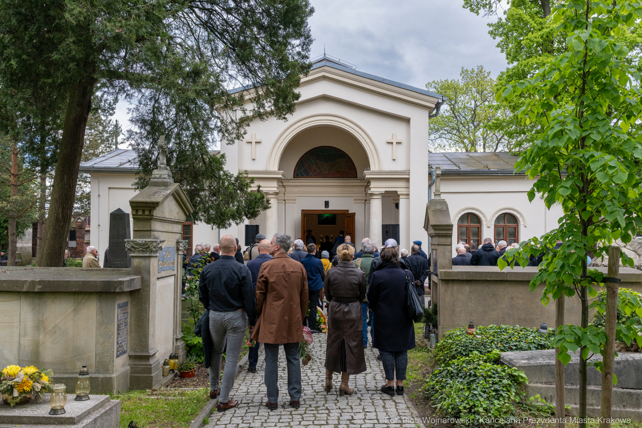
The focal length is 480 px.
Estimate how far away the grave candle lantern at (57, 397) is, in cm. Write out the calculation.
Opposite edges: (59, 383), (56, 414)
True size: about 22.6 cm
Size in pixels = sqrt((59 - 56)^2 + (414 - 383)^2) = 31 px
Depth = focal length * true size / size in pixels = 480 * 22.6 / 31 = 349.9 cm
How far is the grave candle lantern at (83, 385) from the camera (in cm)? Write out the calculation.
Opposite edges: (84, 365), (82, 400)
True size: about 28.2 cm
Size in pixels = sqrt((84 - 82)^2 + (400 - 365)^2) = 35 px
Depth = focal length * true size / size in pixels = 480 * 28.2 / 35 = 386.7 cm
